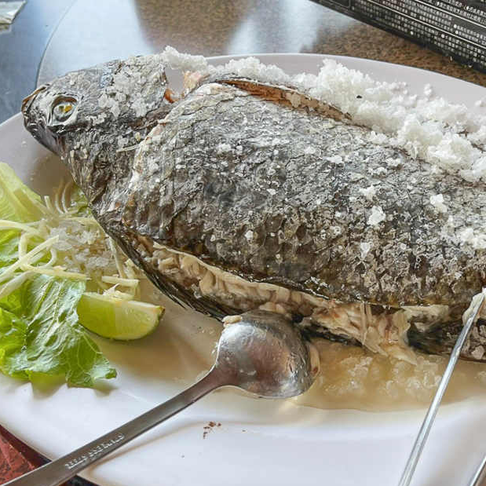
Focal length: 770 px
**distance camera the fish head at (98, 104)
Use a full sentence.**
The distance from the camera to the fish head at (98, 104) is 42.5cm.

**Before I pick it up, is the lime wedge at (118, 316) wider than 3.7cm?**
no

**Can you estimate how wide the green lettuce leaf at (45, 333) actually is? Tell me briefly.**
The green lettuce leaf at (45, 333) is roughly 6.5cm across.

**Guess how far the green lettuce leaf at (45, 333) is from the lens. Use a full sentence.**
Judging by eye, the green lettuce leaf at (45, 333) is 38.3cm from the camera.

